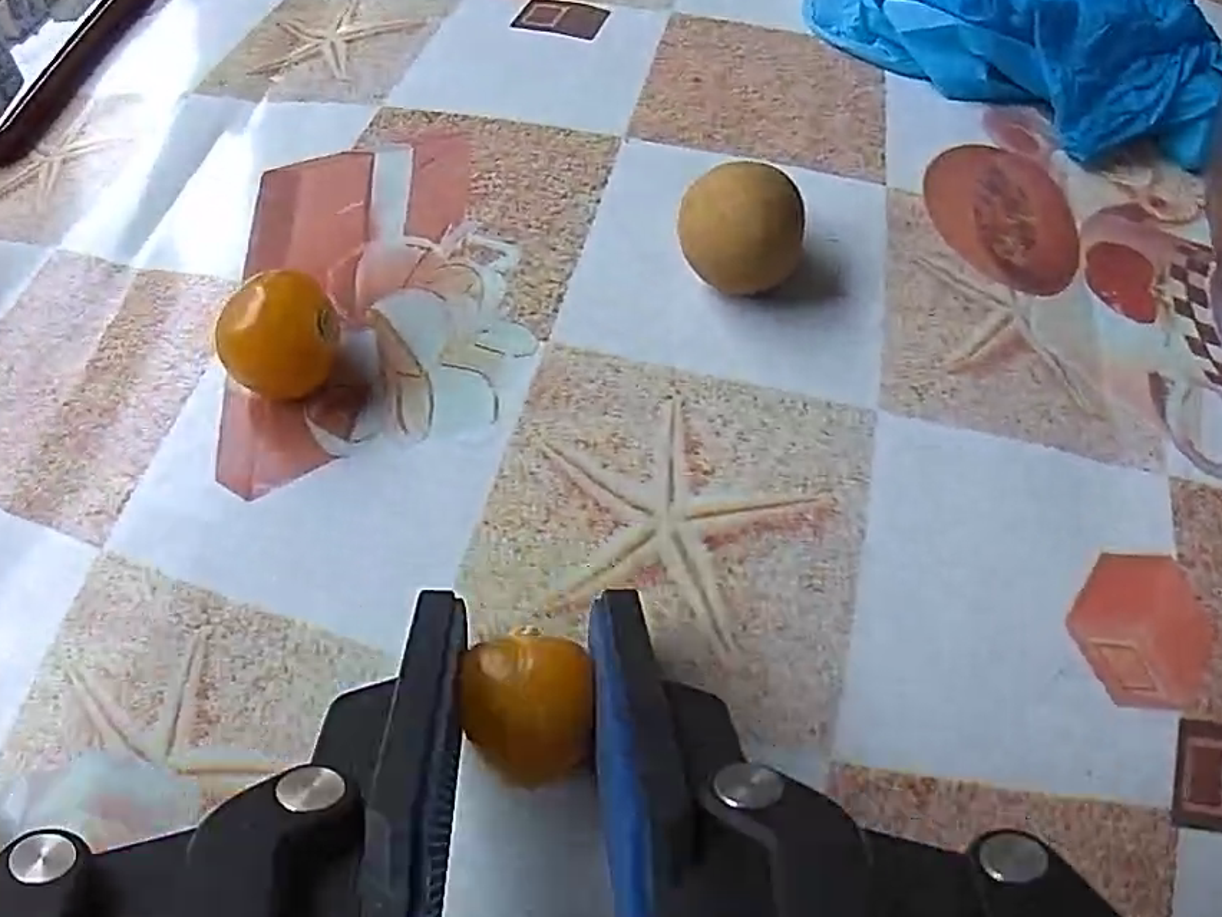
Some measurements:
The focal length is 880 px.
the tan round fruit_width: 25mm.
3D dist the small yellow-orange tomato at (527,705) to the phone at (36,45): 274mm.
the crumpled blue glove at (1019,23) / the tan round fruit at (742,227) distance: 120mm.
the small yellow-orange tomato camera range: 109mm.
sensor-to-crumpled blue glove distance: 193mm.
